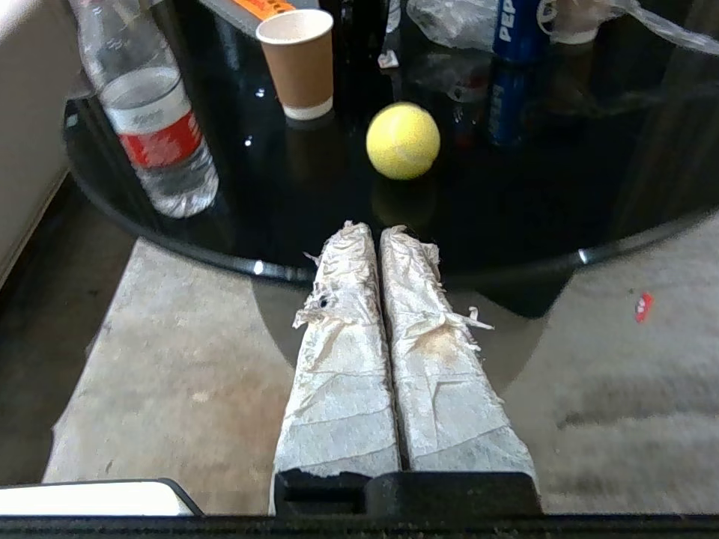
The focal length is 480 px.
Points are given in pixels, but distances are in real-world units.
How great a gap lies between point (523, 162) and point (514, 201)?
59 millimetres

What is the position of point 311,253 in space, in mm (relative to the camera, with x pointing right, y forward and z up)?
(-42, 406, 13)

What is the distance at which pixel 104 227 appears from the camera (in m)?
1.114

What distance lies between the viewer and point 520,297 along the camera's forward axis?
0.827 metres

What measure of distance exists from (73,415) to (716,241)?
121.2 cm

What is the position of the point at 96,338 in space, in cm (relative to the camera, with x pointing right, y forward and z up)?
(-51.0, 89.7, -13.4)

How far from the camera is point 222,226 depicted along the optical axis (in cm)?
43.7

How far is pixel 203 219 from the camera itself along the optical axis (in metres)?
0.445

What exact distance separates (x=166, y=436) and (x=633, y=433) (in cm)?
71.1

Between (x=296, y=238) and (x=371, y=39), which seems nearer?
(x=296, y=238)

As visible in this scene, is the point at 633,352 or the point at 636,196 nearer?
the point at 636,196

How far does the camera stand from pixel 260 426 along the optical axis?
0.760m

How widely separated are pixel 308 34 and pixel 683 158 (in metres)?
0.381

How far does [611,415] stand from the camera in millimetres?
734

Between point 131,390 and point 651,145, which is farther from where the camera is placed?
point 131,390

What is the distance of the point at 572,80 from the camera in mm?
553

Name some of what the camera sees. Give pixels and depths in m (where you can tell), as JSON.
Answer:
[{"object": "red-capped clear plastic water bottle", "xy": [151, 126]}, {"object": "grey carpet", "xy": [639, 388], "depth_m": 0.757}, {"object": "brown paper cup", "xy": [299, 64], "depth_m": 0.493}, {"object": "fuzzy yellow-green tennis ball", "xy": [403, 141], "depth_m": 0.417}, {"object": "blue Pepsi can", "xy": [516, 30], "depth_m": 0.557}]

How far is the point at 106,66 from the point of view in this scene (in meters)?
0.344
